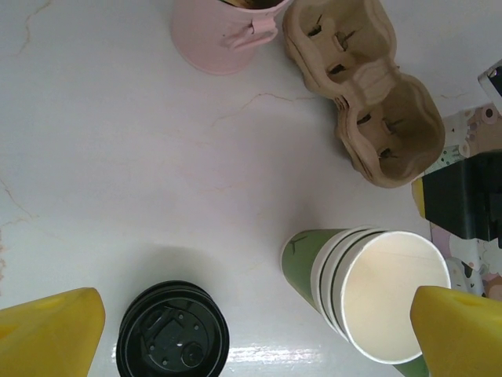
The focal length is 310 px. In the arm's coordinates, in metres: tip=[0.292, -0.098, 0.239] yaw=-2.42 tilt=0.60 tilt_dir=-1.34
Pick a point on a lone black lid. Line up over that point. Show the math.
Lone black lid: pixel (172, 338)
Spot straight below the gripper: (186, 240)
Gap right in the picture ≈ -0.014 m
Gap up in the picture ≈ -0.081 m
Picture right, in the arm's axes = (cos(yaw), sin(yaw)) = (cos(-2.42), sin(-2.42)) = (-0.751, -0.661)
Picture up, in the arm's axes = (-sin(yaw), cos(yaw)) = (0.661, -0.751)
Move = gap right × picture right + gap up × picture up = -0.014 × (-0.751, -0.661) + (-0.081) × (0.661, -0.751) = (-0.043, 0.070) m
Goal = tip + move = (0.292, -0.098) + (-0.043, 0.070) = (0.249, -0.028) m
Distance to move = √((-0.043)² + 0.070²) = 0.082 m
Lined up before the move (within 0.02 m)? 0.082 ≥ 0.02, so no
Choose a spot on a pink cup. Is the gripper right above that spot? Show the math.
Pink cup: pixel (223, 35)
Spot straight below the gripper: (186, 240)
Gap right in the picture ≈ 0.021 m
Gap up in the picture ≈ 0.168 m
Picture right, in the arm's axes = (cos(yaw), sin(yaw)) = (cos(-2.42), sin(-2.42)) = (-0.751, -0.661)
Picture up, in the arm's axes = (-sin(yaw), cos(yaw)) = (0.661, -0.751)
Move = gap right × picture right + gap up × picture up = 0.021 × (-0.751, -0.661) + 0.168 × (0.661, -0.751) = (0.095, -0.140) m
Goal = tip + move = (0.292, -0.098) + (0.095, -0.140) = (0.387, -0.238) m
Distance to move = √(0.095² + (-0.140)²) = 0.169 m
Lined up (within 0.02 m)? 0.169 ≥ 0.02, so no
